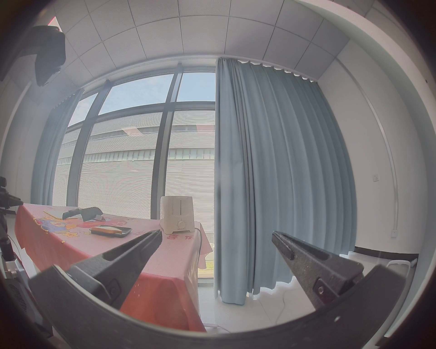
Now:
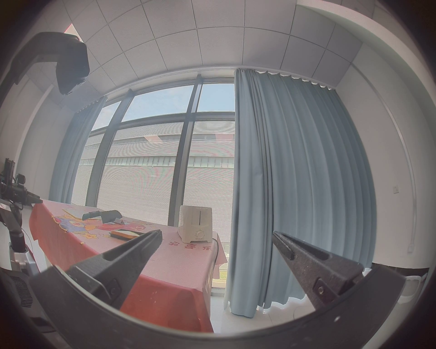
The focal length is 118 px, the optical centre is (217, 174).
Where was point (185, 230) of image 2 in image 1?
[166, 220]
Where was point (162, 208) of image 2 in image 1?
[144, 203]
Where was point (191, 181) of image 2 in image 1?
[172, 174]
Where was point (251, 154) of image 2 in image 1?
[231, 143]
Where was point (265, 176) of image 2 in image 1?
[245, 165]
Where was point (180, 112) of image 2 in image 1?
[160, 102]
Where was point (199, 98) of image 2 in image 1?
[179, 87]
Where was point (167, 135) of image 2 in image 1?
[146, 127]
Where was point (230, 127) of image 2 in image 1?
[210, 118]
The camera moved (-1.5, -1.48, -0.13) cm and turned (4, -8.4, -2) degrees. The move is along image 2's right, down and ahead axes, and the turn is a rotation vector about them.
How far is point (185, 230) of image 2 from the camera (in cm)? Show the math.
In image 1: (166, 220)
Lens distortion: too large to triangulate
Depth by eye: about 45.4 cm
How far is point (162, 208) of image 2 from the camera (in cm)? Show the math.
In image 1: (144, 203)
Lens distortion: too large to triangulate
Depth by eye: about 111.7 cm
